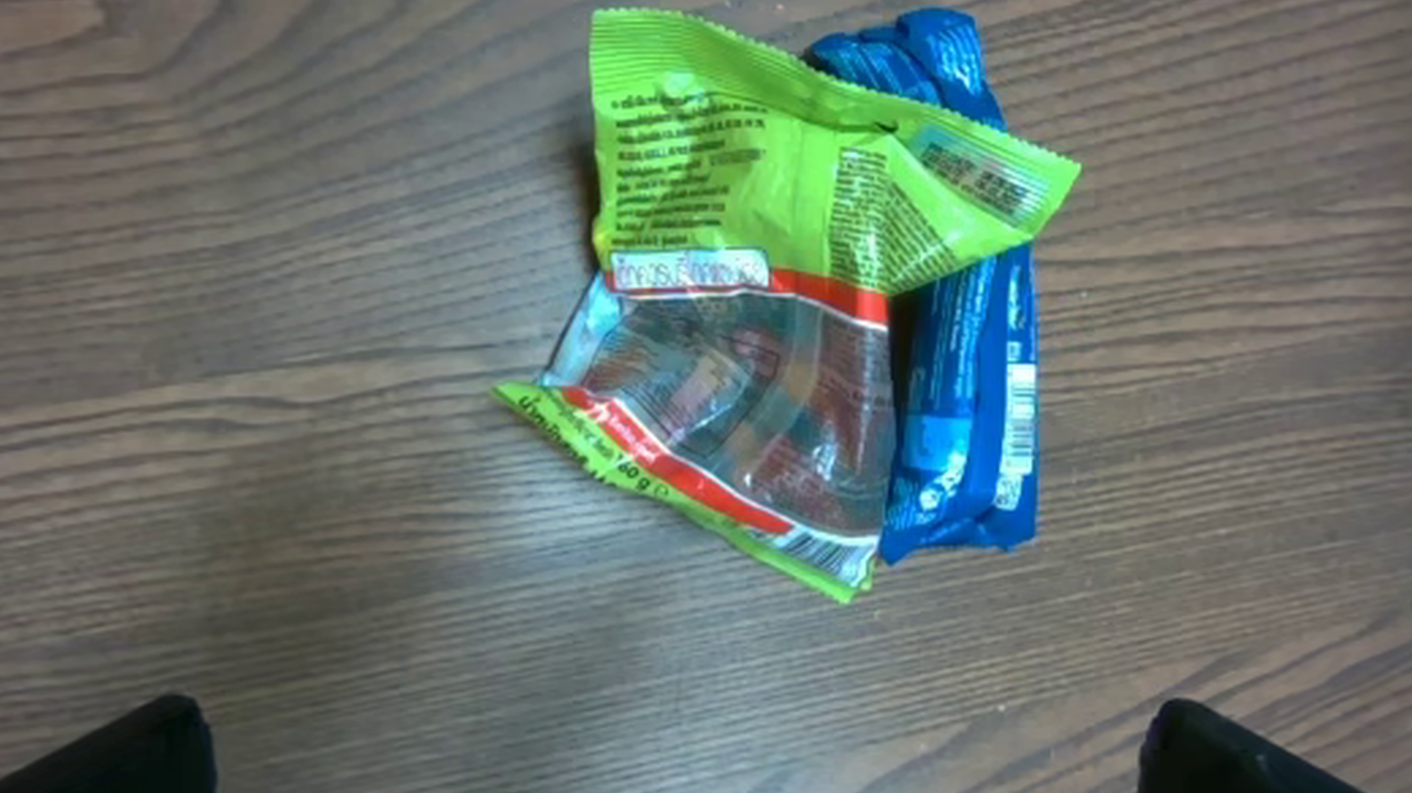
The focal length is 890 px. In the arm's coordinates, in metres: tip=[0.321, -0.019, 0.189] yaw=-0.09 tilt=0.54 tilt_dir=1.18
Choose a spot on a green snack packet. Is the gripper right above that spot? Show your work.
Green snack packet: pixel (807, 191)
Spot straight below the gripper: (554, 571)
Error right in the picture ≈ 0.065 m
Error up in the picture ≈ 0.111 m
Picture right, in the arm's axes = (cos(yaw), sin(yaw)) = (cos(-0.09), sin(-0.09)) = (0.996, -0.090)
Picture up, in the arm's axes = (-sin(yaw), cos(yaw)) = (0.090, 0.996)
Move = error right × picture right + error up × picture up = 0.065 × (0.996, -0.090) + 0.111 × (0.090, 0.996) = (0.075, 0.105) m
Target = tip + move = (0.321, -0.019) + (0.075, 0.105) = (0.396, 0.086) m
Distance to move = √(0.075² + 0.105²) = 0.129 m
Lined up (within 0.02 m)? 0.129 ≥ 0.02, so no
